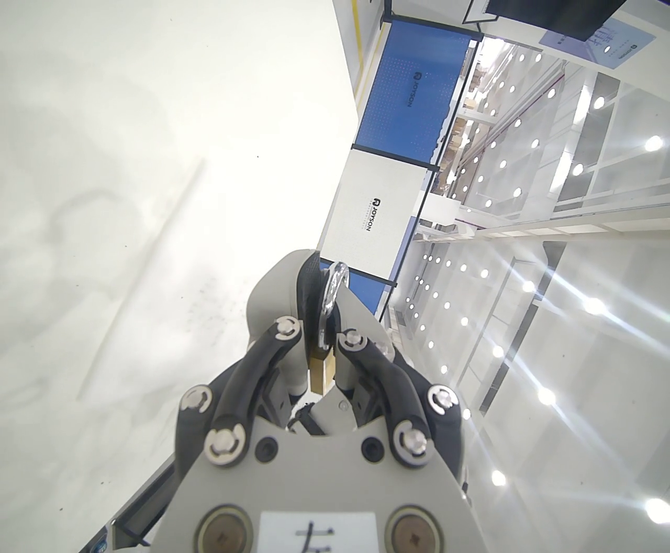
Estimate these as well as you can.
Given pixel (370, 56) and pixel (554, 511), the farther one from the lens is pixel (554, 511).
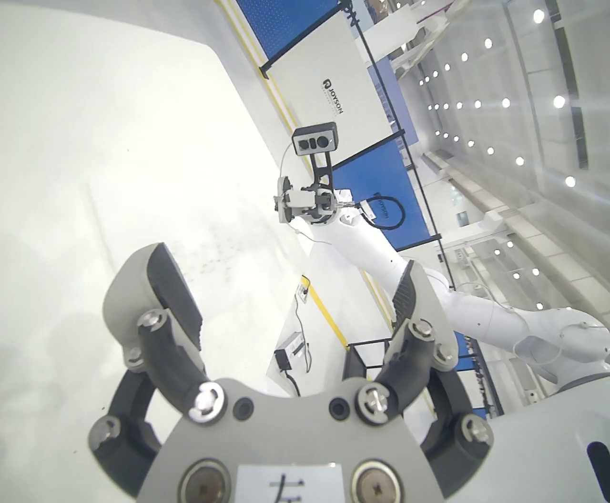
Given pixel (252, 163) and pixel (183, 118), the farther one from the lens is pixel (252, 163).
